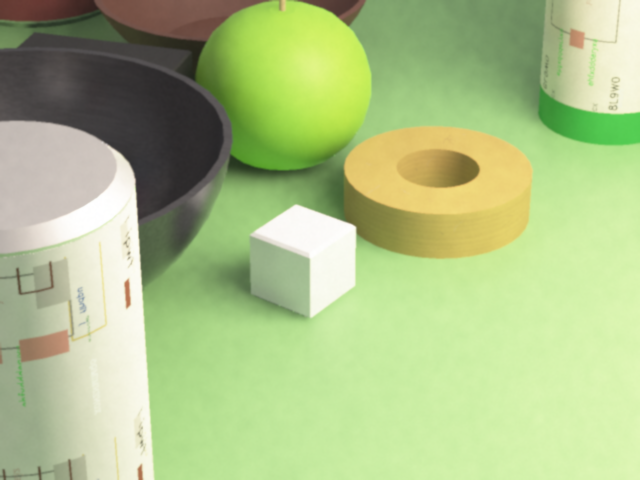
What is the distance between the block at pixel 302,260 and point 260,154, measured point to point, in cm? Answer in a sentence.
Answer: It comes to 9.3cm.
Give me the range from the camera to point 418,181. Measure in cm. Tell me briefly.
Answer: 64.9cm.
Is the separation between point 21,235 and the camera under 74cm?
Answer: Yes
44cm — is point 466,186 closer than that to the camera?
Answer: No
